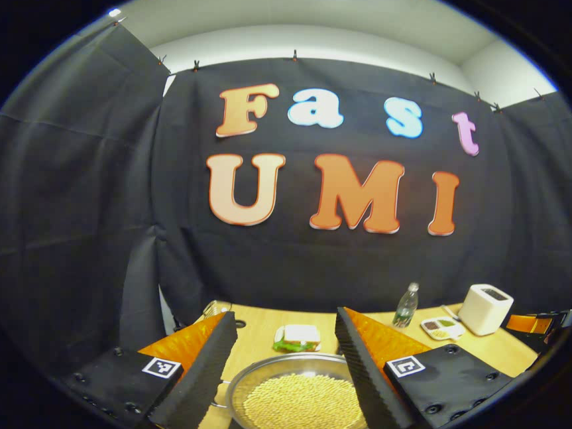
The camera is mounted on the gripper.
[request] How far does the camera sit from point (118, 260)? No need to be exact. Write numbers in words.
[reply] twenty-four inches
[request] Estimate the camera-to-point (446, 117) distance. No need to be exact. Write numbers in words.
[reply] twenty-eight inches
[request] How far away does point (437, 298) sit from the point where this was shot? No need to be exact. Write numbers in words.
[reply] thirty inches
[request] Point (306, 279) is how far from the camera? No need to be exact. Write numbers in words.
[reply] thirty-two inches
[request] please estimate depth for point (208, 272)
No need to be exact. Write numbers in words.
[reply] thirty-three inches
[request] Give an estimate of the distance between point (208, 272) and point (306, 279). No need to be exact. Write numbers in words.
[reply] sixteen inches
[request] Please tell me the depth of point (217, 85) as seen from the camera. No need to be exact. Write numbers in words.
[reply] thirty-one inches
